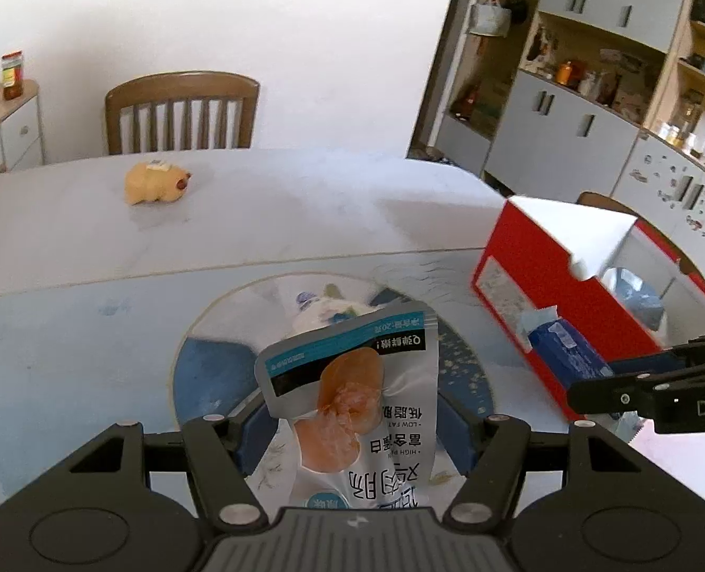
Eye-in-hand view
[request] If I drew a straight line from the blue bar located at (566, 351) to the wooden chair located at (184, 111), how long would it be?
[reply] I get 116.8 cm.
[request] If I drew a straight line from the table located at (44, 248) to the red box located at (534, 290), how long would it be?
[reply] I get 49.1 cm.
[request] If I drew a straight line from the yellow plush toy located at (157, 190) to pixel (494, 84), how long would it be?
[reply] I get 278.2 cm.
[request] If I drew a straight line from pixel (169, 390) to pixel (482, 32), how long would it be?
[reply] I get 321.8 cm.
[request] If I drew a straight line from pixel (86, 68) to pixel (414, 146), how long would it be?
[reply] I get 280.4 cm.
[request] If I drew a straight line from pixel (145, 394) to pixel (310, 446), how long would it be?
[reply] I get 16.0 cm.
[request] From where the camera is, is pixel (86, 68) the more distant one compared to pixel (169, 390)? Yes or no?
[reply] Yes.
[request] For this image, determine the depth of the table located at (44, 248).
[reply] Depth: 32.3 cm.
